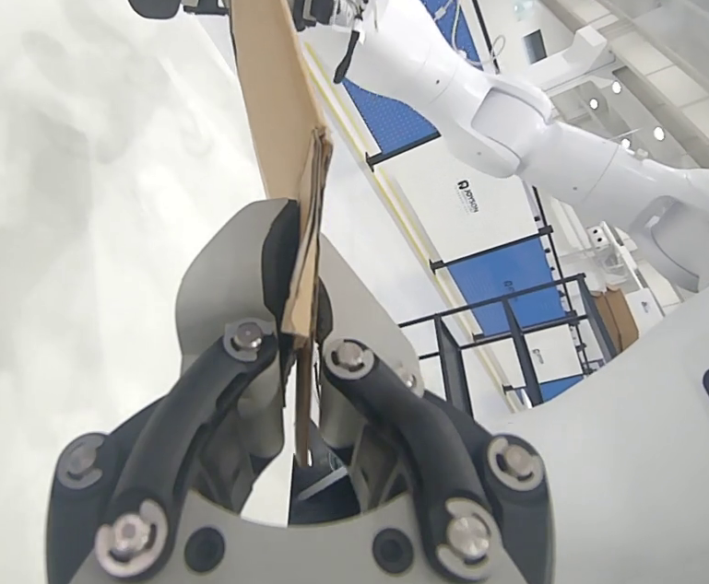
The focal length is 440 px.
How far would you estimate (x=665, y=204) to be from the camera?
0.534 metres

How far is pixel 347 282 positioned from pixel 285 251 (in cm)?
1.9

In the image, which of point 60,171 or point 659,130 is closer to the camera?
point 60,171

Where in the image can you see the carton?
(269,50)

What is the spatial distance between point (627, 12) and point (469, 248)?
3.592 meters

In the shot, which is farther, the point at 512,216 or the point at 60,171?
the point at 512,216

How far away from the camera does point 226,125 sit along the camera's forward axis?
551 mm

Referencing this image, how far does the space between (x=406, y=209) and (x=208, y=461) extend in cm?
394.0

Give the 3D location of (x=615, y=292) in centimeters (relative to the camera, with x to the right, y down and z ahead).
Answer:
(107.6, -0.1, 192.9)

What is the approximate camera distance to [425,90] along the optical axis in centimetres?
46.3

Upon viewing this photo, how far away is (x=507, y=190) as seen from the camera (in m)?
3.721

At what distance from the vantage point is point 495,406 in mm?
4401

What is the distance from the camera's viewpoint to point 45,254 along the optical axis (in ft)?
0.902

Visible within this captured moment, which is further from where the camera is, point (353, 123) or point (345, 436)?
point (353, 123)

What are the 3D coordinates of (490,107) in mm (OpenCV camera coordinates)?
(157, -211, 499)

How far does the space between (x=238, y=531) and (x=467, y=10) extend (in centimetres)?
328.8

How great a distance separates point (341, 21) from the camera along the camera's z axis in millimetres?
361

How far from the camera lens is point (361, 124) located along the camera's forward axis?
10.951 feet
